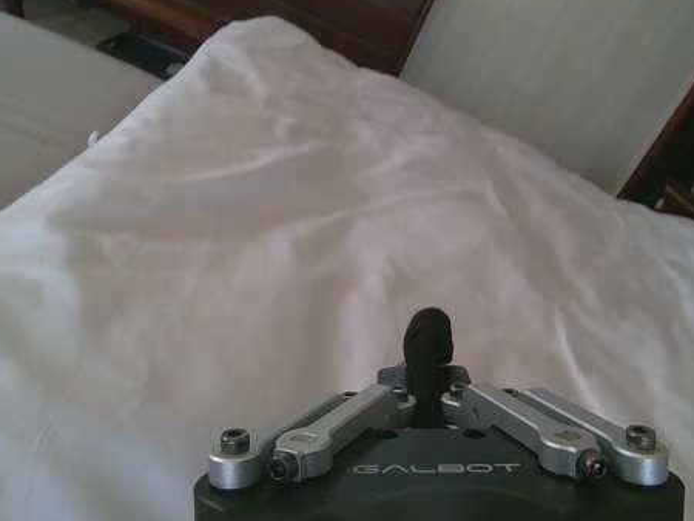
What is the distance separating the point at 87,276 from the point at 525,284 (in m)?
0.420

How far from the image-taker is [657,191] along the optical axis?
327.7 centimetres

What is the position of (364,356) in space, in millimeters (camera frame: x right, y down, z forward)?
(12, 64, 409)

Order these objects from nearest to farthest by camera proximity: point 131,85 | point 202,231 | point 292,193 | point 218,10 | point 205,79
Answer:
point 202,231 → point 292,193 → point 205,79 → point 131,85 → point 218,10

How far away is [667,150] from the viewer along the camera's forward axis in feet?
10.422

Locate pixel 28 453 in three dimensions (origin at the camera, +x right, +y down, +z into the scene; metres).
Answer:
(-0.124, 0.075, 0.248)

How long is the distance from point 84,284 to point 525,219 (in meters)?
0.639

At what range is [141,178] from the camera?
47.8 cm

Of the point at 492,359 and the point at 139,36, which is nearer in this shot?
the point at 492,359

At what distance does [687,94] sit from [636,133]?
32.3 centimetres

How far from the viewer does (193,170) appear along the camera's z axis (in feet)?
1.729

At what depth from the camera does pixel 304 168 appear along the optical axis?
0.646 m

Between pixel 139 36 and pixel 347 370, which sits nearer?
pixel 347 370

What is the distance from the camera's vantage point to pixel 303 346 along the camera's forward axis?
1.290 feet

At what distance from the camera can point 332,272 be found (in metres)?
0.490

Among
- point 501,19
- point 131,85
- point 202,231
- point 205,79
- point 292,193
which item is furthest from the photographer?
point 501,19

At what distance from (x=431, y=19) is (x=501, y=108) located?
0.613m

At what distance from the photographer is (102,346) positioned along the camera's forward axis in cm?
31.1

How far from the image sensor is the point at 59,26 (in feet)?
8.077

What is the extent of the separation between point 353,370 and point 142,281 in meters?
0.141

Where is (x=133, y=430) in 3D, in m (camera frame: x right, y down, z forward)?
(-0.094, 0.075, 0.278)

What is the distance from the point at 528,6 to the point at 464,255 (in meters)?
2.803

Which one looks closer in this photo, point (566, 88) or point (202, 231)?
point (202, 231)
